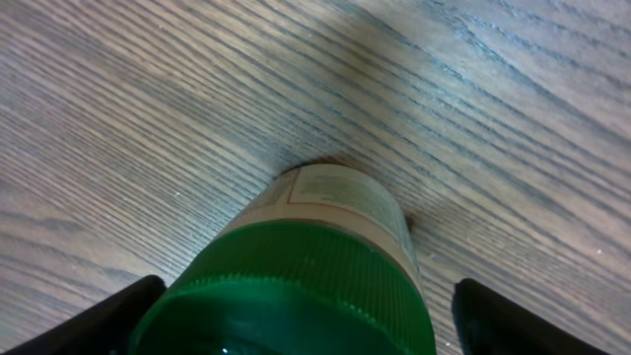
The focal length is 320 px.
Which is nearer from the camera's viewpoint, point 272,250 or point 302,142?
point 272,250

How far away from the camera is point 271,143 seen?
0.135 metres

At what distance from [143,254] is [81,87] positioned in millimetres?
85

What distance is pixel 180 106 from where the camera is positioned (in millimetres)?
138

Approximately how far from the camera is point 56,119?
0.151 m

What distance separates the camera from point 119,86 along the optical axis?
14.1 cm

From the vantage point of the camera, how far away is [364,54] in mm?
120

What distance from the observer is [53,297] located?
183 mm

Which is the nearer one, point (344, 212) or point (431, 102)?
point (344, 212)

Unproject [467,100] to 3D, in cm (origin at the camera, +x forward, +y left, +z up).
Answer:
(11.8, -5.7, 2.8)

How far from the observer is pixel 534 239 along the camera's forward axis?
12.6 cm

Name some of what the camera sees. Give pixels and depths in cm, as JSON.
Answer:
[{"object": "pale label", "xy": [345, 192], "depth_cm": 9.9}, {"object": "bottle", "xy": [330, 211], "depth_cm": 8.1}]

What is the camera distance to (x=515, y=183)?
0.401 feet

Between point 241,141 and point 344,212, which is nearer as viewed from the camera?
point 344,212

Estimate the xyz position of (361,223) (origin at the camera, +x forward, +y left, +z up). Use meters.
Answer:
(0.081, -0.012, -0.012)

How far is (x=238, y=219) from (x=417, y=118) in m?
0.078

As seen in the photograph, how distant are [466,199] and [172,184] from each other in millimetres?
129

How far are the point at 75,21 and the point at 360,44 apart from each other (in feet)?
0.403
